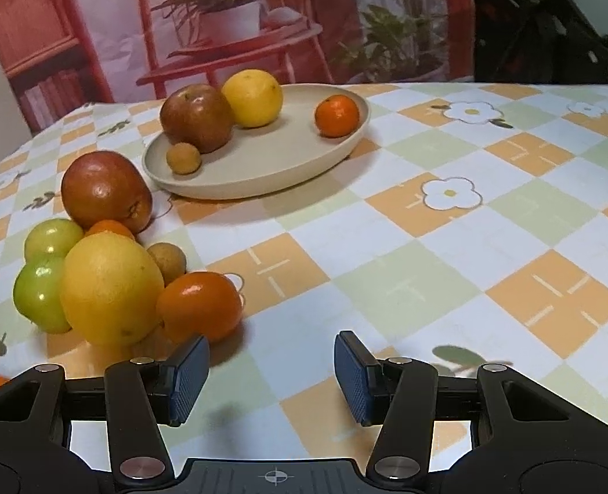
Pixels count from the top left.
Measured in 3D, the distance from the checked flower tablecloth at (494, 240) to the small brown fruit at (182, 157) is 24.5 cm.
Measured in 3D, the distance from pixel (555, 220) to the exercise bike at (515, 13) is 112.1 cm.
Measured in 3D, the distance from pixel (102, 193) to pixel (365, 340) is 18.9 cm.
